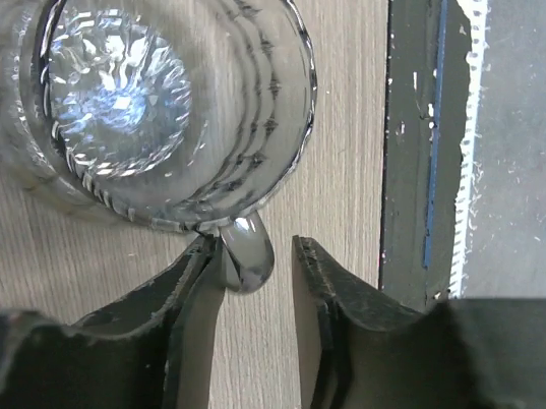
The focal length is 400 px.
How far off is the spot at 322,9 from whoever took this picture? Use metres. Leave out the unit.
0.24

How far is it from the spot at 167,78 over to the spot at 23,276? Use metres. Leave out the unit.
0.11

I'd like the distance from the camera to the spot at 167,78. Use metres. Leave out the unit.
0.18

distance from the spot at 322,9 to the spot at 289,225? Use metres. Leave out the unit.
0.14

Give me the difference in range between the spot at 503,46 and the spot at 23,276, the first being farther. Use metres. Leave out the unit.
0.20

